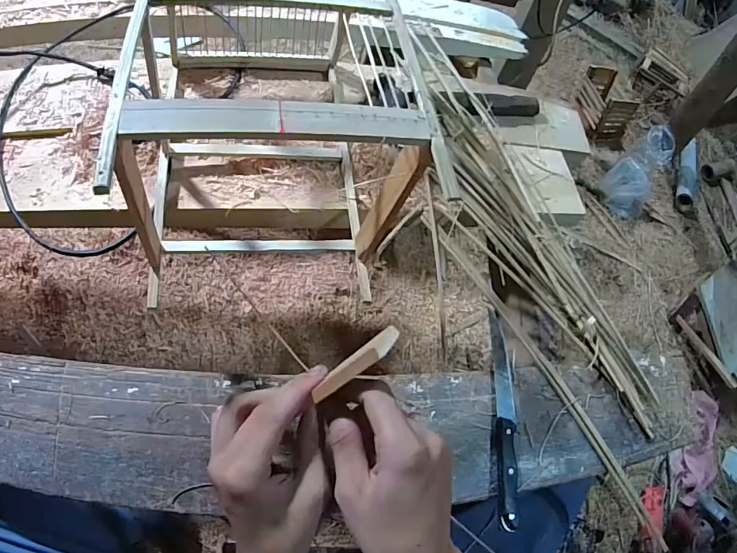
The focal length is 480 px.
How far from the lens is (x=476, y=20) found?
2.440 feet

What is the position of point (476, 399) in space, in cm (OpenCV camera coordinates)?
(10.9, 12.2, 45.5)

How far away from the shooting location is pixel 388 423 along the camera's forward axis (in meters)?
0.27

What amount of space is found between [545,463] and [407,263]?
27.08 inches

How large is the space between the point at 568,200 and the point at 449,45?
33.9cm

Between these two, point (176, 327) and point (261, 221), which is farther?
point (261, 221)

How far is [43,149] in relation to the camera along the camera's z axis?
464mm

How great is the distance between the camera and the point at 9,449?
314 millimetres

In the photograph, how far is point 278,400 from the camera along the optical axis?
0.934 ft

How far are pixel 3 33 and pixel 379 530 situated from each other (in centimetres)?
85.7

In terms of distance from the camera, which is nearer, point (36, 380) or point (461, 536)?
point (36, 380)

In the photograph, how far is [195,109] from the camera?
0.878 ft

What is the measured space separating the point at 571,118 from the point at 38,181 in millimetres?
783

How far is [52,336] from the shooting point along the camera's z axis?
2.325ft

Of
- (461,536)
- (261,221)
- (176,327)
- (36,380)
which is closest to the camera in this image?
(36,380)

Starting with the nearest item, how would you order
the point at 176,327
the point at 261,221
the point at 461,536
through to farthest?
the point at 461,536
the point at 176,327
the point at 261,221

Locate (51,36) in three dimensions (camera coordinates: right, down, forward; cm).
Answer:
(-49.2, -38.1, 55.9)

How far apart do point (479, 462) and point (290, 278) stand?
60.0cm

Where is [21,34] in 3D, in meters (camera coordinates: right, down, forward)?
(-0.551, -0.392, 0.543)

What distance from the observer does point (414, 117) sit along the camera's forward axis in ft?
1.03

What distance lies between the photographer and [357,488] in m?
0.27

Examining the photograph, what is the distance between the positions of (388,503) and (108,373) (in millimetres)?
279
